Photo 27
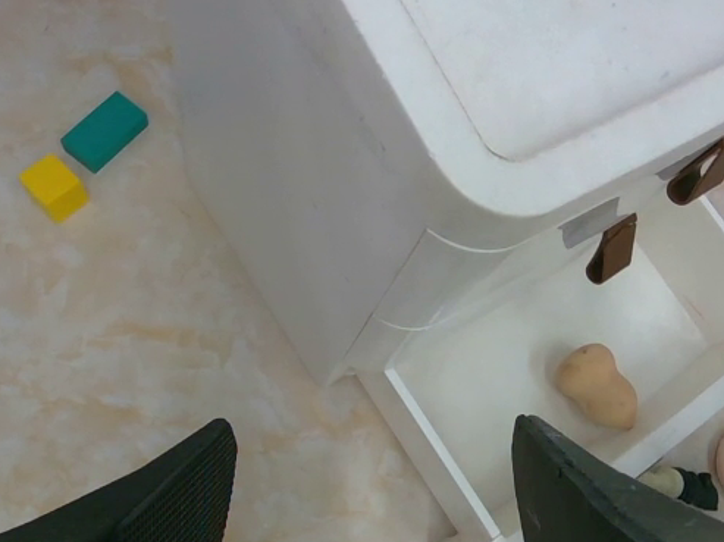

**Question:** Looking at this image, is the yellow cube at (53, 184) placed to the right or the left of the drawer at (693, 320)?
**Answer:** left

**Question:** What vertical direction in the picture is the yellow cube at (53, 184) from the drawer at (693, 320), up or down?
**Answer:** up

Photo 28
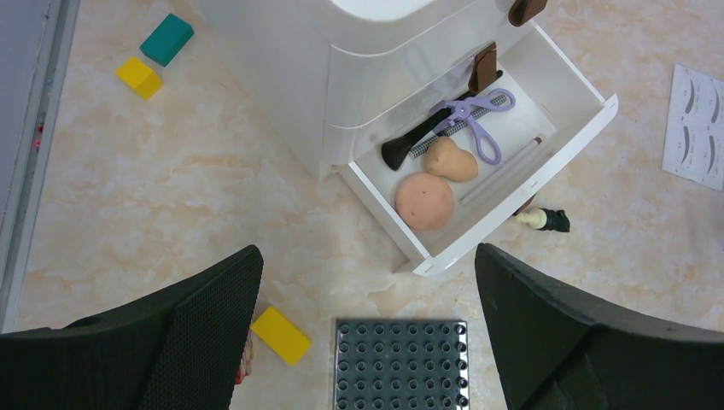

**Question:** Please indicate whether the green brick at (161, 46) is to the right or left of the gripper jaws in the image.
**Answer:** left

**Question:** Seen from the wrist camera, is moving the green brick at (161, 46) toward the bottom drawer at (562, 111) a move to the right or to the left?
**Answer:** right

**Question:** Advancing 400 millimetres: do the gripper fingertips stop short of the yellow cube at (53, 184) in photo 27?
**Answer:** nope

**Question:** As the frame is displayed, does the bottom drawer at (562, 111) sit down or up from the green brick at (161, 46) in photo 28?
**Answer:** down

